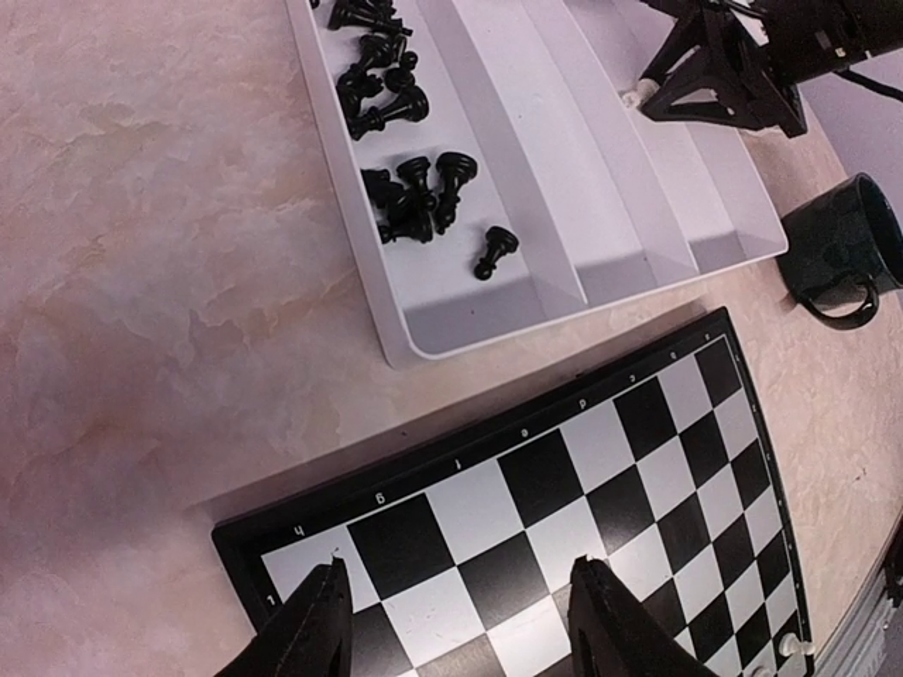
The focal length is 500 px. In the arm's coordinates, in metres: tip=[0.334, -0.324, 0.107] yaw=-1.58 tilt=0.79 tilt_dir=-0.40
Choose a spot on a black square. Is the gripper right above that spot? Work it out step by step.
Black square: pixel (400, 542)
Spot straight below the gripper: (377, 538)
Gap right in the image ≈ 0.008 m
Gap up in the image ≈ -0.002 m
Image right, in the arm's axes = (cos(yaw), sin(yaw)) = (cos(-1.58), sin(-1.58)) = (-0.009, -1.000)
Image up, in the arm's axes = (-sin(yaw), cos(yaw)) = (1.000, -0.009)
Move = gap right × image right + gap up × image up = 0.008 × (-0.009, -1.000) + (-0.002) × (1.000, -0.009) = (-0.002, -0.008) m
Target = tip + move = (0.334, -0.324) + (-0.002, -0.008) = (0.332, -0.332) m
Length of the move = √((-0.002)² + (-0.008)²) = 0.008 m
Lined up (within 0.02 m)? 0.008 < 0.02, so yes
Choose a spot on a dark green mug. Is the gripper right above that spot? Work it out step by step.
Dark green mug: pixel (844, 257)
Spot straight below the gripper: (377, 538)
Gap right in the image ≈ 0.298 m
Gap up in the image ≈ 0.141 m
Image right, in the arm's axes = (cos(yaw), sin(yaw)) = (cos(-1.58), sin(-1.58)) = (-0.009, -1.000)
Image up, in the arm's axes = (-sin(yaw), cos(yaw)) = (1.000, -0.009)
Move = gap right × image right + gap up × image up = 0.298 × (-0.009, -1.000) + 0.141 × (1.000, -0.009) = (0.138, -0.299) m
Target = tip + move = (0.334, -0.324) + (0.138, -0.299) = (0.472, -0.623) m
Length of the move = √(0.138² + (-0.299)²) = 0.329 m
Lined up (within 0.02 m)? 0.329 ≥ 0.02, so no
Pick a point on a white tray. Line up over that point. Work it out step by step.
White tray: pixel (625, 205)
Spot straight below the gripper: (377, 538)
Gap right in the image ≈ 0.140 m
Gap up in the image ≈ 0.165 m
Image right, in the arm's axes = (cos(yaw), sin(yaw)) = (cos(-1.58), sin(-1.58)) = (-0.009, -1.000)
Image up, in the arm's axes = (-sin(yaw), cos(yaw)) = (1.000, -0.009)
Move = gap right × image right + gap up × image up = 0.140 × (-0.009, -1.000) + 0.165 × (1.000, -0.009) = (0.164, -0.141) m
Target = tip + move = (0.334, -0.324) + (0.164, -0.141) = (0.498, -0.465) m
Length of the move = √(0.164² + (-0.141)²) = 0.216 m
Lined up before moving (within 0.02 m)? 0.216 ≥ 0.02, so no
